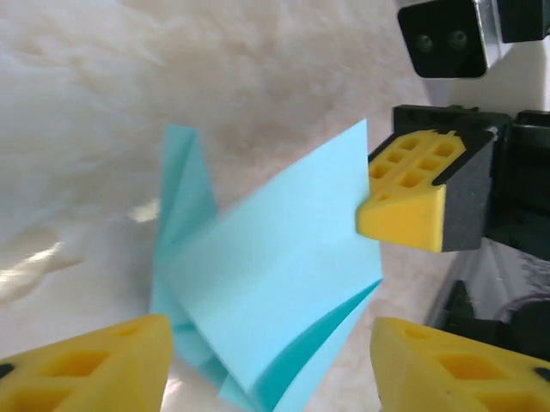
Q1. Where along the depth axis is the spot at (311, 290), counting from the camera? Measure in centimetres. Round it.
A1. 15

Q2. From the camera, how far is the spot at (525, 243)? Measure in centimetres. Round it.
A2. 16

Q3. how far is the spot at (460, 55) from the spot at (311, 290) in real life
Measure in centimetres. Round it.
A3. 12

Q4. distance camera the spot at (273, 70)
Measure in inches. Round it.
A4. 12

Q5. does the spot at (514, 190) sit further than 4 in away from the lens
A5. Yes.

